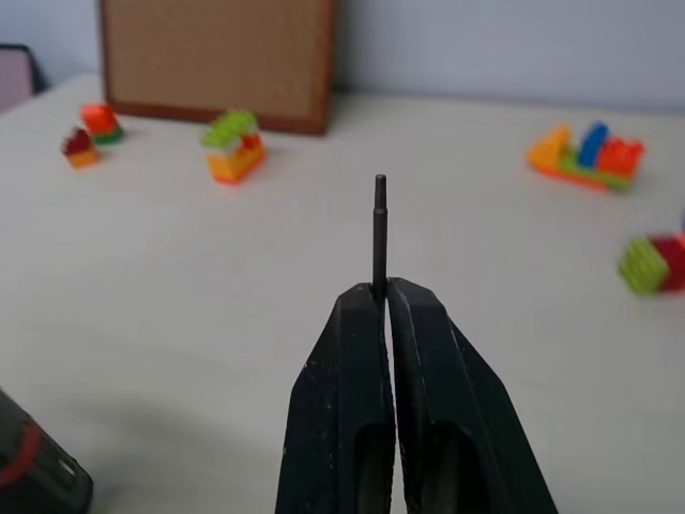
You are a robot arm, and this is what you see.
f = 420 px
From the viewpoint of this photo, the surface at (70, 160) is 21.9 inches away.
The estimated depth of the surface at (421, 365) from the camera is 2.6 inches.
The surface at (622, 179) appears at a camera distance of 17.7 inches.
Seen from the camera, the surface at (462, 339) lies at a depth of 2.8 inches.
